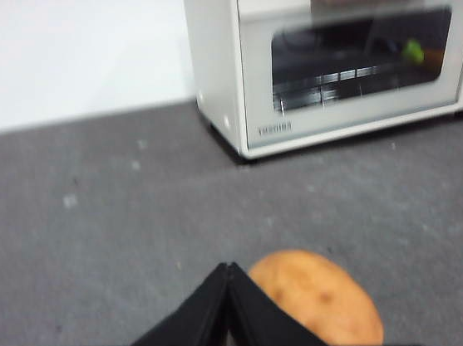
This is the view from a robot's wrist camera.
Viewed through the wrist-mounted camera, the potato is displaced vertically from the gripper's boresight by 5.1 cm down.
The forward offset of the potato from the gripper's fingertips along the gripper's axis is 7.1 cm.
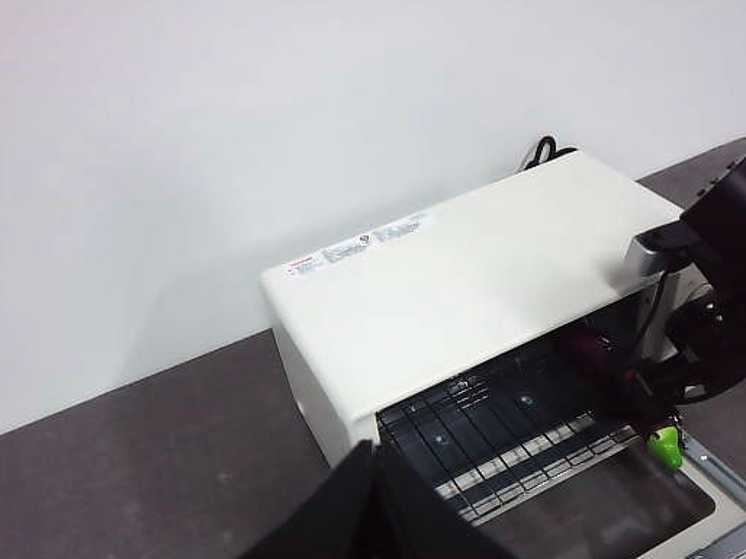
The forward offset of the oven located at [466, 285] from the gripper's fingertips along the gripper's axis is 42.3 cm.
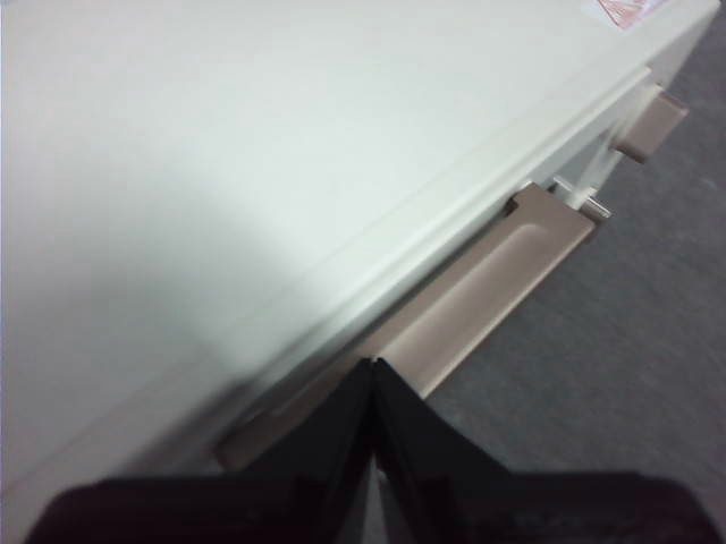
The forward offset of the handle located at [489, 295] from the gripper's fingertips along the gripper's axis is 3.1 cm.
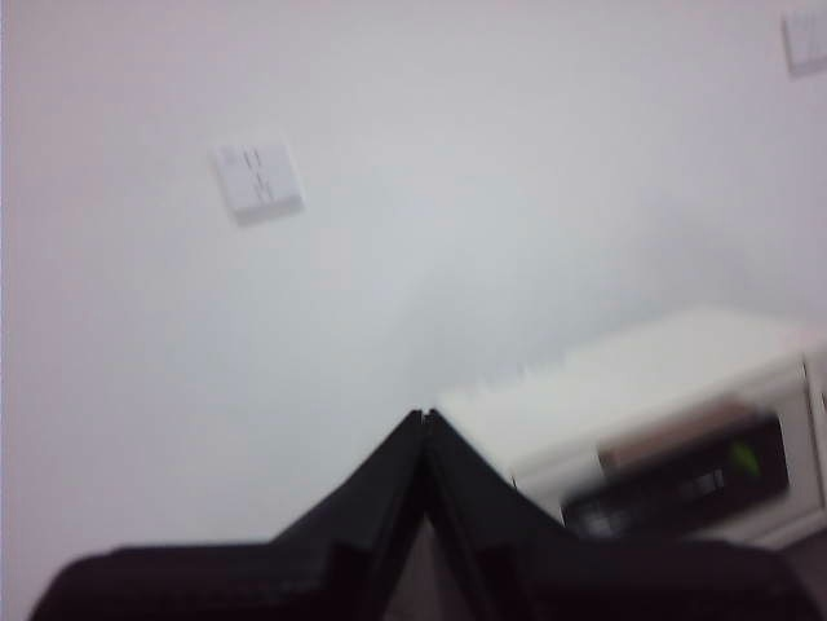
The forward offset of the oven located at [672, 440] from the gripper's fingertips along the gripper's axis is 32.3 cm.
